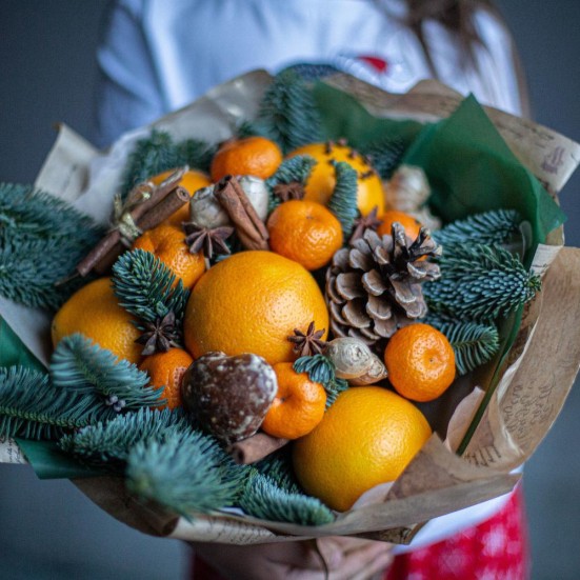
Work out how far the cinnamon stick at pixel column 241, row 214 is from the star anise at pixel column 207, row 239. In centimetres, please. My estimate is 2.5 cm.
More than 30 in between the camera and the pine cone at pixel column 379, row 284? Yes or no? no
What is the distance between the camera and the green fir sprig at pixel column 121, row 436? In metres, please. It's roughly 0.453 m from the lens.
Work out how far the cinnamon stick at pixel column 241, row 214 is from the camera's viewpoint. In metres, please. 0.516 m, roughly.
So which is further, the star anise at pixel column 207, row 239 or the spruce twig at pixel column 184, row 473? the star anise
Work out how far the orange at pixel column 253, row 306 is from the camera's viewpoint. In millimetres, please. It's 482 mm away.
